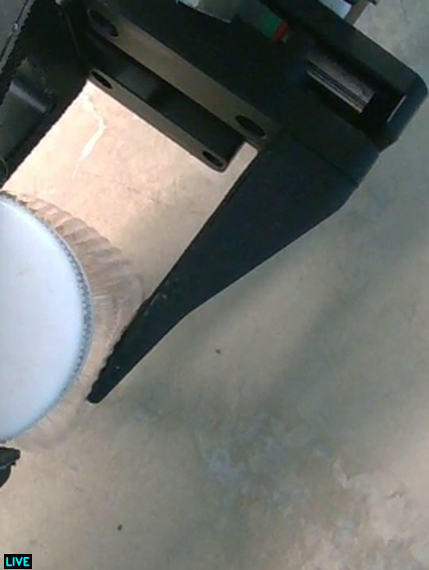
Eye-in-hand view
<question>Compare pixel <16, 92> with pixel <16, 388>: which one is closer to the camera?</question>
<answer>Pixel <16, 388></answer>
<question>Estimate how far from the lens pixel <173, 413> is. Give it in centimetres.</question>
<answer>29.8 centimeters</answer>
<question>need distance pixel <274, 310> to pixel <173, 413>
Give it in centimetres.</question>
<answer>7.1 centimeters</answer>
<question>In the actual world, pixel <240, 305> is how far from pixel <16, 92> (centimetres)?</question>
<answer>16.8 centimeters</answer>
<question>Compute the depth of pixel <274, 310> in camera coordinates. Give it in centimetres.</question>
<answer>31.2 centimeters</answer>
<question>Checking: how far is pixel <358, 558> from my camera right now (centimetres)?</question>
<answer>31.0 centimeters</answer>
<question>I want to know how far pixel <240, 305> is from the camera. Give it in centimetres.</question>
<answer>30.9 centimeters</answer>
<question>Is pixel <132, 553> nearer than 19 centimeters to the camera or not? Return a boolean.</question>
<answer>False</answer>
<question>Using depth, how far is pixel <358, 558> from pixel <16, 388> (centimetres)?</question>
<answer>27.5 centimeters</answer>
